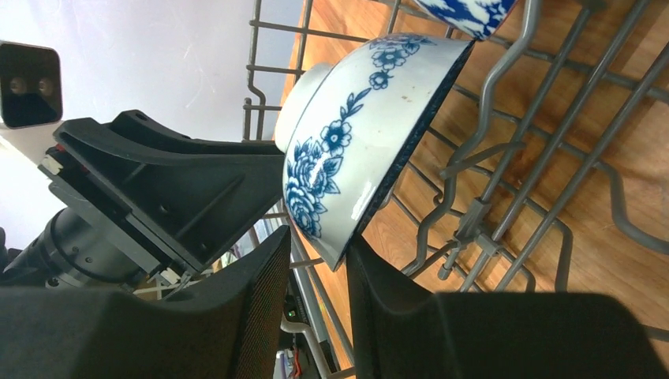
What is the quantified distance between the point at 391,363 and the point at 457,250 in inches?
5.79

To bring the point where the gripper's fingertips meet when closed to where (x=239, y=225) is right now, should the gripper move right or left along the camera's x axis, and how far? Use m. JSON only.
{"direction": "left", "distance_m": 0.046}

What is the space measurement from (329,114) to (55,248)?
0.588 ft

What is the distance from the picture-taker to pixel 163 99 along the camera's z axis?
48.2 cm

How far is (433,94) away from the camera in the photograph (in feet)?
0.351

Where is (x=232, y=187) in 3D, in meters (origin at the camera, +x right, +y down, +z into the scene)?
(-0.054, 0.000, 0.186)

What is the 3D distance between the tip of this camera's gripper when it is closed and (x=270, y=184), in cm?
5.3

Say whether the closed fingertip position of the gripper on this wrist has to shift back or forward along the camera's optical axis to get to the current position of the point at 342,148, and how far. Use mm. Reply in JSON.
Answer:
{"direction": "back", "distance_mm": 34}

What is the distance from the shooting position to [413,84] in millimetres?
109

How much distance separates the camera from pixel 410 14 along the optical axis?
0.735 ft

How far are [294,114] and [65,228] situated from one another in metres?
0.153

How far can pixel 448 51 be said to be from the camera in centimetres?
11.4

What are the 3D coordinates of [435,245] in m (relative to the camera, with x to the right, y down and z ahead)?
(0.066, 0.037, 0.216)

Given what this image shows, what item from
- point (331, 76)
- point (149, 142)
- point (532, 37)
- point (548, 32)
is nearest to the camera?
point (532, 37)

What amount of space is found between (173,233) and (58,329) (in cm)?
15.9

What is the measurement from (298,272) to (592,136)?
14.53 inches

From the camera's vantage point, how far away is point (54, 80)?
0.640ft

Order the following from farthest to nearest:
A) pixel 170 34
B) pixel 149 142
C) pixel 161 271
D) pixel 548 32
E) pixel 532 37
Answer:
pixel 170 34 > pixel 149 142 > pixel 161 271 > pixel 548 32 > pixel 532 37

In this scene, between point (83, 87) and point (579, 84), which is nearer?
point (579, 84)

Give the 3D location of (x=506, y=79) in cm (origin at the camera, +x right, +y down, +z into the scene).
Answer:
(8.5, -5.2, 16.3)

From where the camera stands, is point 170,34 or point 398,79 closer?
point 398,79

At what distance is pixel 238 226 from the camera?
19.2 cm

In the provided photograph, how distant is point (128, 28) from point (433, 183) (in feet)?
1.330

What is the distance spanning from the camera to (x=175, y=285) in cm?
18.1

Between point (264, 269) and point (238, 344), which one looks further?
point (264, 269)

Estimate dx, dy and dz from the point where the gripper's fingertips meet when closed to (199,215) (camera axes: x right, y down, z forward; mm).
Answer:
(-66, -4, 36)

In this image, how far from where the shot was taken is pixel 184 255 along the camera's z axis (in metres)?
0.181
